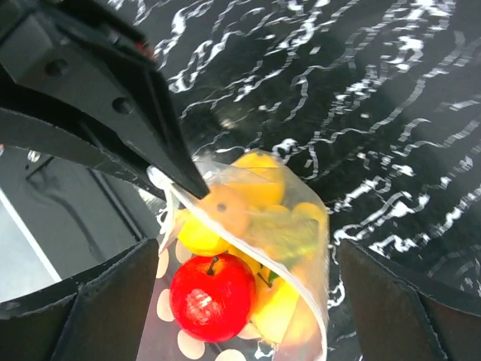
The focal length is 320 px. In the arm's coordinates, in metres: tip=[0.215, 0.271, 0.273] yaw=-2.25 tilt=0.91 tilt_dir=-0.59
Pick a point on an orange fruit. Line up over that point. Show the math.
Orange fruit: at (227, 207)
Spot straight below the gripper: (256, 237)
Offset right in the picture: about -0.021 m
Offset up in the picture: about 0.019 m
Picture right, in the arm's axes = (cos(yaw), sin(yaw)) = (cos(-2.25), sin(-2.25)) = (-0.628, -0.778)
Picture up, in the arm's axes = (-sin(yaw), cos(yaw)) = (0.778, -0.628)
Move = offset right * picture right + offset up * picture up = -0.021 * (-0.628, -0.778) + 0.019 * (0.778, -0.628) = (0.028, 0.004) m
Target = tip + move = (0.215, 0.271) + (0.028, 0.004) = (0.243, 0.275) m
Length of the move = sqrt(0.028^2 + 0.004^2) = 0.028 m
Lined up to begin with (within 0.02 m)? 0.028 >= 0.02, so no
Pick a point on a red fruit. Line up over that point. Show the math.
Red fruit: at (212, 296)
Spot straight below the gripper: (256, 237)
Offset right in the picture: about -0.045 m
Offset up in the picture: about -0.054 m
Picture right, in the arm's axes = (cos(yaw), sin(yaw)) = (cos(-2.25), sin(-2.25)) = (-0.628, -0.778)
Picture up, in the arm's axes = (-sin(yaw), cos(yaw)) = (0.778, -0.628)
Move = offset right * picture right + offset up * picture up = -0.045 * (-0.628, -0.778) + (-0.054) * (0.778, -0.628) = (-0.014, 0.069) m
Target = tip + move = (0.215, 0.271) + (-0.014, 0.069) = (0.201, 0.340) m
Length of the move = sqrt((-0.014)^2 + 0.069^2) = 0.070 m
Lined up to begin with (within 0.02 m)? 0.070 >= 0.02, so no
